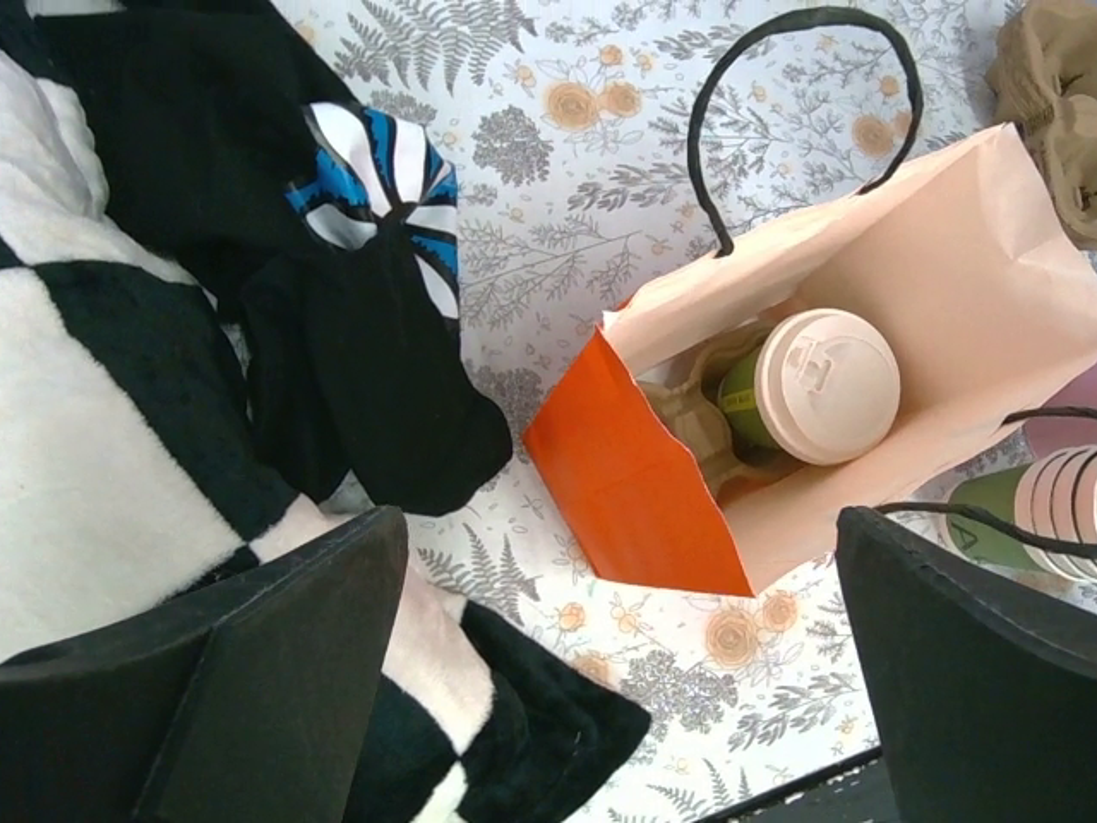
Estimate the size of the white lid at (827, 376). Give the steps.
Real size ≈ 8.8 cm
Edges: (827, 309), (827, 463)
Apparent size = 463 - 309 = 154 px
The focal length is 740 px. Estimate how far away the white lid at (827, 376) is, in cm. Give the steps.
Depth = focal length * real size / apparent size = 740 * 8.8 / 154 = 42.3 cm
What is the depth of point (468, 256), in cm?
51.9
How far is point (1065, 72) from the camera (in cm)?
65.3
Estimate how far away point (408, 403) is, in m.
0.420
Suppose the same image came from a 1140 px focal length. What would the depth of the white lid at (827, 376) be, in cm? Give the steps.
Depth = focal length * real size / apparent size = 1140 * 8.8 / 154 = 65.1 cm
